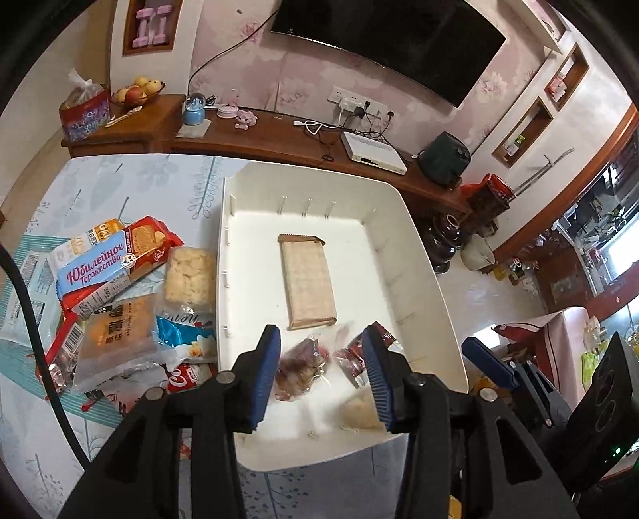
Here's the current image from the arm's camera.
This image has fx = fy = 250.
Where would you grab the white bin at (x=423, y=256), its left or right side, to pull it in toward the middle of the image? left
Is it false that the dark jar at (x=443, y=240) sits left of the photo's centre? yes
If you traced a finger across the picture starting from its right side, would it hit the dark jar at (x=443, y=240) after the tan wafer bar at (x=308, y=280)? no
